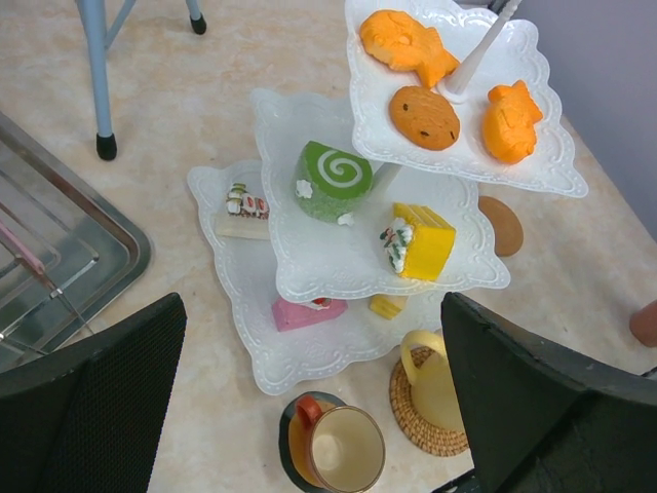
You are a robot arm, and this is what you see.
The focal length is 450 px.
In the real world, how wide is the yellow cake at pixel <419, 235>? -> roughly 5.0 cm
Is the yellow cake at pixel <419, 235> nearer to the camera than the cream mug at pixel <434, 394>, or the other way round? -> the yellow cake
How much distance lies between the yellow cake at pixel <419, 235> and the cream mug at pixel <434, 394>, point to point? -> roughly 16.1 cm
